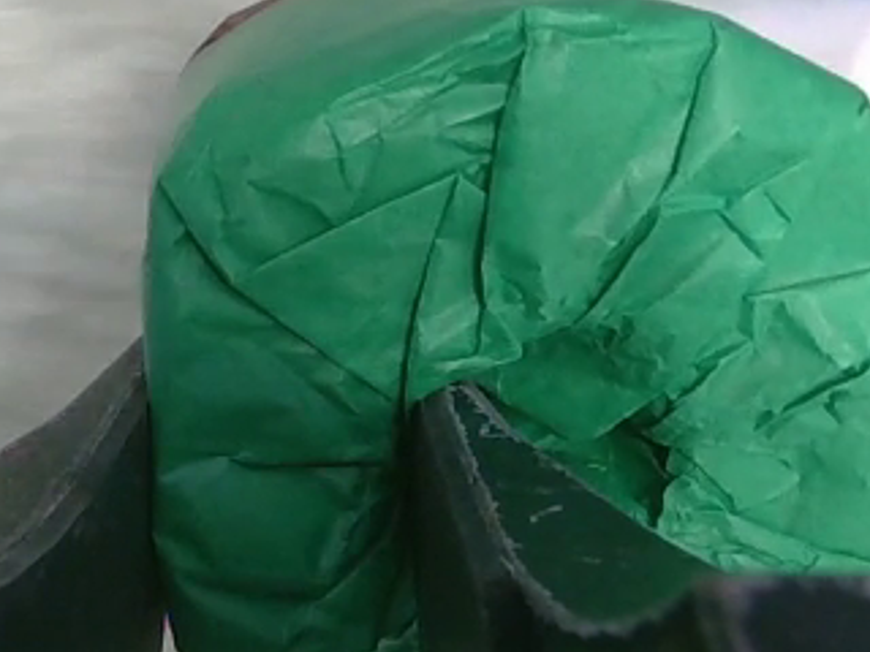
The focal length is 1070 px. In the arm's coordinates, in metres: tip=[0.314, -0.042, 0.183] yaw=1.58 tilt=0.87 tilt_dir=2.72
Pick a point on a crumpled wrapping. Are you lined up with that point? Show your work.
Crumpled wrapping: pixel (539, 335)
Spot straight below the gripper: (60, 235)
Offset right in the picture: about 0.012 m
Offset up in the picture: about 0.010 m (measured parallel to the ground, though from here the point appears below the landing spot)
Picture right, in the arm's axes = (cos(yaw), sin(yaw)) = (cos(1.58), sin(1.58)) = (-0.009, 1.000)
Picture up, in the arm's axes = (-sin(yaw), cos(yaw)) = (-1.000, -0.009)
Move = offset right * picture right + offset up * picture up = 0.012 * (-0.009, 1.000) + 0.010 * (-1.000, -0.009) = (-0.010, 0.012) m
Target = tip + move = (0.314, -0.042) + (-0.010, 0.012) = (0.304, -0.030) m
Distance to move = sqrt((-0.010)^2 + 0.012^2) = 0.016 m
Lined up (within 0.02 m)? 0.016 < 0.02, so yes
